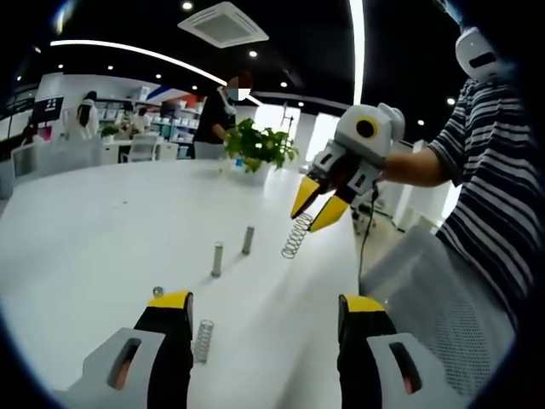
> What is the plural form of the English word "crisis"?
Crises
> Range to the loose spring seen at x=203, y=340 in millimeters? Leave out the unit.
149
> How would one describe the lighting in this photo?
The scene is brightly lit, with lamps visible on a dark ceiling and a white table that appears nearly overexposed.
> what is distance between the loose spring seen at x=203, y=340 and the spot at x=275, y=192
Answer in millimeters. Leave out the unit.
735
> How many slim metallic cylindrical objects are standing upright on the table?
Two
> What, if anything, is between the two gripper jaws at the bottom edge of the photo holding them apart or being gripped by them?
The jaws at the bottom edge are open and are not gripping anything.
